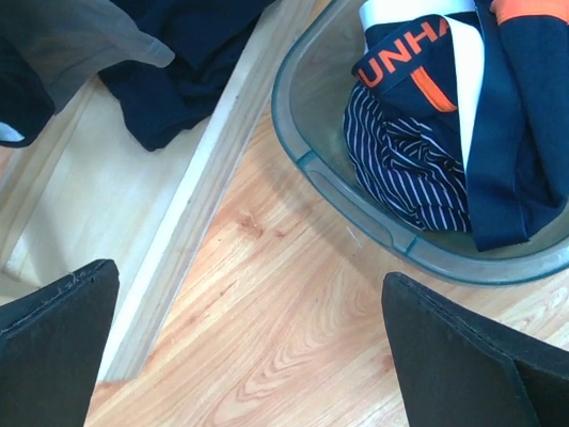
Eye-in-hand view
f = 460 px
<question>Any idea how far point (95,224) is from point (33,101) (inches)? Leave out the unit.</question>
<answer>9.7</answer>
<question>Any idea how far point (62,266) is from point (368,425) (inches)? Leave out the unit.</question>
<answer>13.6</answer>
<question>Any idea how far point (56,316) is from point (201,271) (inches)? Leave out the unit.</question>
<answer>13.3</answer>
